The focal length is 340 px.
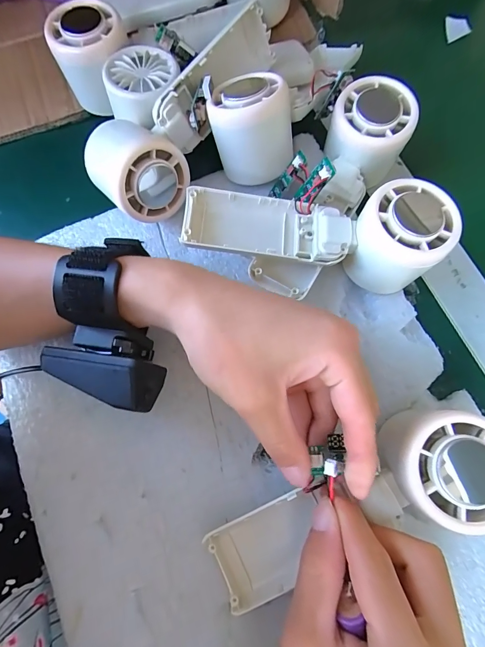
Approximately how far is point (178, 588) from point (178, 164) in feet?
0.87

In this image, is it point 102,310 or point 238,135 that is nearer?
point 102,310

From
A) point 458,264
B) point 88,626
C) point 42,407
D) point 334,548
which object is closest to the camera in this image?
point 334,548

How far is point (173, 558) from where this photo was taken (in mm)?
204

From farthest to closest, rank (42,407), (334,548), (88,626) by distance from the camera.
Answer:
(42,407) → (88,626) → (334,548)

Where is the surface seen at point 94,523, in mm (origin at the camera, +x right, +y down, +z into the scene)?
(-89, 121, 207)

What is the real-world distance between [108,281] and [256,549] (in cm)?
17.1

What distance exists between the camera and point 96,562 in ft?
0.66

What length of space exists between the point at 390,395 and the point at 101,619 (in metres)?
0.22

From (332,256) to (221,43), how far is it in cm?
16.2

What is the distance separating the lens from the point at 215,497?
213mm

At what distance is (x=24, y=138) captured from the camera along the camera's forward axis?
11.69 inches

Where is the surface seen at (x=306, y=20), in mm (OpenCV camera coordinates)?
(62, -290, 329)

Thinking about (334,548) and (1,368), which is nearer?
(334,548)

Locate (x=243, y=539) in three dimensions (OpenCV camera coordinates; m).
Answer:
(0.001, 0.127, 0.201)

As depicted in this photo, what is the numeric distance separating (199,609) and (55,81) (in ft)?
1.34

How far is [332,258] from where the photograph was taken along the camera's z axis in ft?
0.71

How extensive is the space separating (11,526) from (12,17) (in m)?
0.45

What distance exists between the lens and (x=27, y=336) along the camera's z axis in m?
0.21

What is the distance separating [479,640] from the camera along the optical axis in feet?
0.62

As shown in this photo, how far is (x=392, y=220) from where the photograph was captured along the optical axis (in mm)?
200

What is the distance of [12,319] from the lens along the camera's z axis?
0.20 metres

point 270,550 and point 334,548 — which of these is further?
point 270,550
